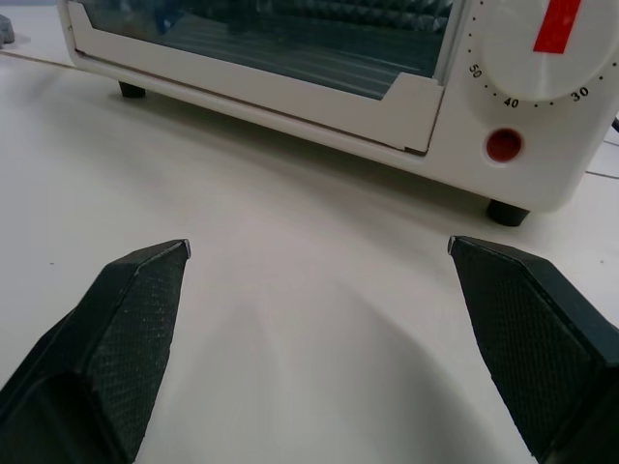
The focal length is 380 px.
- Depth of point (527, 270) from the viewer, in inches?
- Around 2.8 in
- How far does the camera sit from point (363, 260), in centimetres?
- Around 16.2 cm
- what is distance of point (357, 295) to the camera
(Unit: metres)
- Around 0.141 m
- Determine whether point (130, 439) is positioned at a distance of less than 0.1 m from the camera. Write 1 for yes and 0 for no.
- 1
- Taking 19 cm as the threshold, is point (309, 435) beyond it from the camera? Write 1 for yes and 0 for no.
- 0
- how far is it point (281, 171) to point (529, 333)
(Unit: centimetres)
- Around 17.2 cm
